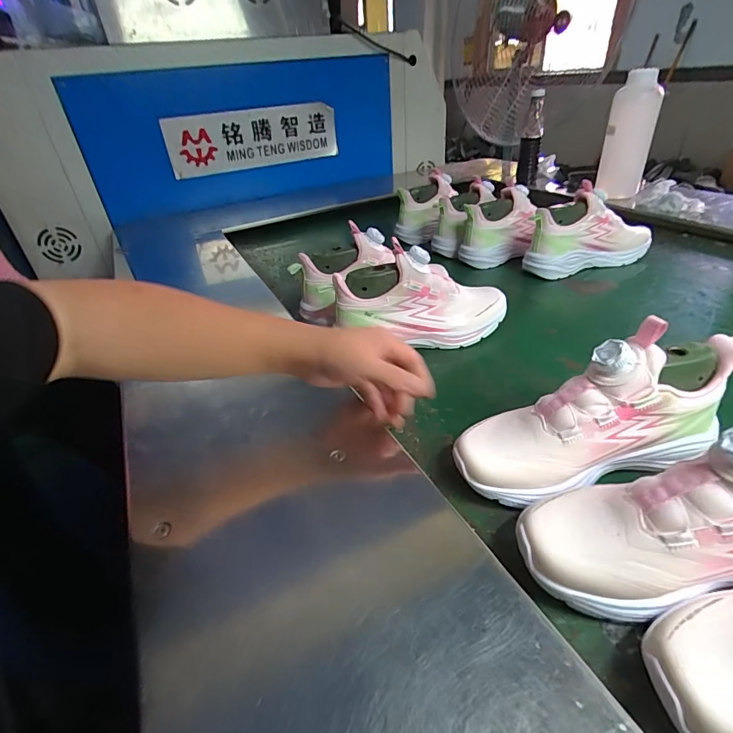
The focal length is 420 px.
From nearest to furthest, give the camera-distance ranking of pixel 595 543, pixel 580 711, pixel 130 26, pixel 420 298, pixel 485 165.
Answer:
pixel 580 711, pixel 595 543, pixel 420 298, pixel 130 26, pixel 485 165

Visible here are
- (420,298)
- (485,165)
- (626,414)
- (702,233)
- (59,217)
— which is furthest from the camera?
(485,165)

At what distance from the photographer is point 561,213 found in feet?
2.34

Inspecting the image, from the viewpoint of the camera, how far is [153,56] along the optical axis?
3.293 ft

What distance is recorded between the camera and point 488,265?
0.82 metres

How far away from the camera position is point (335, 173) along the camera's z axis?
1315 millimetres

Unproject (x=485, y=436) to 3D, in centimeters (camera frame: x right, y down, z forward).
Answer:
(10.6, 6.2, 37.9)

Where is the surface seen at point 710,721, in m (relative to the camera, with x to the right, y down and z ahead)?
(0.179, 0.185, 0.220)

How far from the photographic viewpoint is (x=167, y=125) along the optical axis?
3.507ft

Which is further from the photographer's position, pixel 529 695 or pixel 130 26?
pixel 130 26

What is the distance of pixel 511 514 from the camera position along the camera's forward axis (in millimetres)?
367

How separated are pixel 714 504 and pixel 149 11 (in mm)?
1325

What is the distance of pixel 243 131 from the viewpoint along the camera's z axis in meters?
1.16

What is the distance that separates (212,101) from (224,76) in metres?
0.07

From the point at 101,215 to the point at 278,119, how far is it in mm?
538

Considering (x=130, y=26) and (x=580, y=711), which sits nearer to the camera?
(x=580, y=711)

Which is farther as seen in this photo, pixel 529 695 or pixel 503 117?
pixel 503 117

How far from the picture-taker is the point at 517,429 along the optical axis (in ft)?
1.22

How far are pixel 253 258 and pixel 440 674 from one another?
874mm

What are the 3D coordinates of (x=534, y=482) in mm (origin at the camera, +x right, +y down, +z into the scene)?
(141, 98, 356)

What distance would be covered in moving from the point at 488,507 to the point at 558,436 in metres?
0.09

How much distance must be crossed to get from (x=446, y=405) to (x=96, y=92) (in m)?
1.10

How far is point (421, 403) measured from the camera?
0.49m
